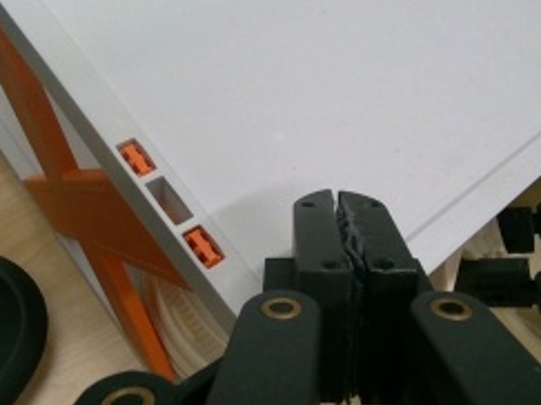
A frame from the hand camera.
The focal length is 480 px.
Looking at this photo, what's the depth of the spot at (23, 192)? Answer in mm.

286

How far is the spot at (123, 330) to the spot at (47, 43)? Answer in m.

0.154

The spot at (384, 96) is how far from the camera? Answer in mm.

141

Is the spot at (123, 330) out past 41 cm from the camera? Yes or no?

No.

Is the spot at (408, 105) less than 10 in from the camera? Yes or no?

Yes.

